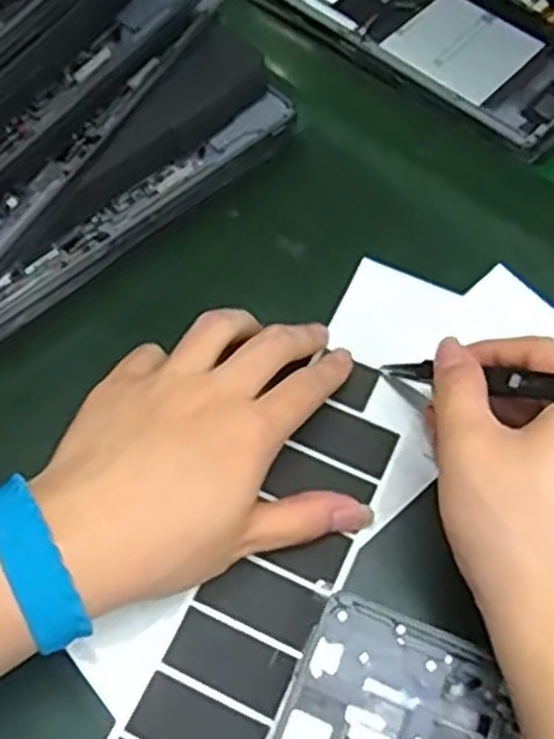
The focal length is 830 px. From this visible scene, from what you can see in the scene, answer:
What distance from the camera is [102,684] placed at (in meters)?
0.328

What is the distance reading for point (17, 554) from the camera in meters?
0.288

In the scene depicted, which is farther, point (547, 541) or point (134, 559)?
point (134, 559)

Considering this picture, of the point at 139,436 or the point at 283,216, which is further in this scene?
the point at 283,216

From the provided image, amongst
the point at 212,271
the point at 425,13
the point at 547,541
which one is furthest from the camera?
the point at 425,13

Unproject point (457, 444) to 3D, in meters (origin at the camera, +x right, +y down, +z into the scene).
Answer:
(0.063, 0.026, 0.291)

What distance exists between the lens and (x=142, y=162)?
0.408 m

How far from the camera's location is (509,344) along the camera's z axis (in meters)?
0.329

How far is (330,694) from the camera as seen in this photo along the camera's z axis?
304 millimetres

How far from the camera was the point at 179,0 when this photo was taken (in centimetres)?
40.1

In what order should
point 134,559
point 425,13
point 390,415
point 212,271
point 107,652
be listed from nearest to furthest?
point 134,559, point 107,652, point 390,415, point 212,271, point 425,13

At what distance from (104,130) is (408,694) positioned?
0.282 metres

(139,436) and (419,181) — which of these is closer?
(139,436)

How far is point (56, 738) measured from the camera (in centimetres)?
32.4

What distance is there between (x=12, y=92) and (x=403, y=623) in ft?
0.874

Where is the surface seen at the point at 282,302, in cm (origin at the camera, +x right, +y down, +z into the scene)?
(0.3, -3.4, 42.2)

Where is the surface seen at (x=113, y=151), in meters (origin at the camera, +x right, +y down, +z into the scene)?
(-0.078, -0.104, 0.395)

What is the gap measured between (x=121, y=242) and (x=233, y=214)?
68 mm

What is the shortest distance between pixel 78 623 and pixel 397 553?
13.7 cm

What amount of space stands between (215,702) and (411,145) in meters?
0.296

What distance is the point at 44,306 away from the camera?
394mm

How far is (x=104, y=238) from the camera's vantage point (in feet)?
1.314

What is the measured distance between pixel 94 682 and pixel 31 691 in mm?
25
